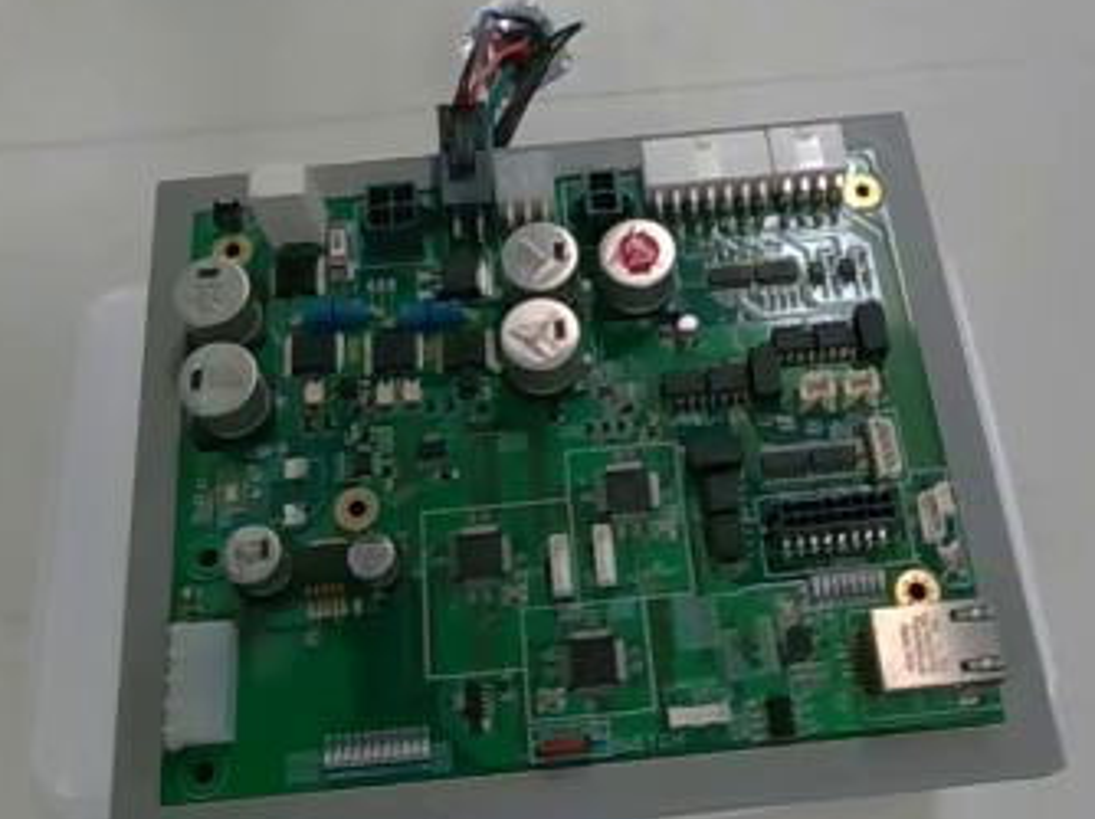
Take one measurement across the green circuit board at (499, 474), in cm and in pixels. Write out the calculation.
True size ≈ 17.0 cm
Edges: (179, 506), (940, 431)
Size in pixels = √((940 − 179)² + (506 − 431)²) = 765 px
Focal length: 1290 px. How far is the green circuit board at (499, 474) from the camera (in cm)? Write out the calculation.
Depth = focal length × true size / size in pixels = 1290 × 17.0 / 765 = 28.7 cm
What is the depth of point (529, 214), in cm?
31.2
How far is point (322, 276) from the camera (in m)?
0.312
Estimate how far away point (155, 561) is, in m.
0.280
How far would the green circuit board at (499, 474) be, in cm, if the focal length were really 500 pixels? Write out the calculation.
Depth = focal length × true size / size in pixels = 500 × 17.0 / 765 = 11.1 cm
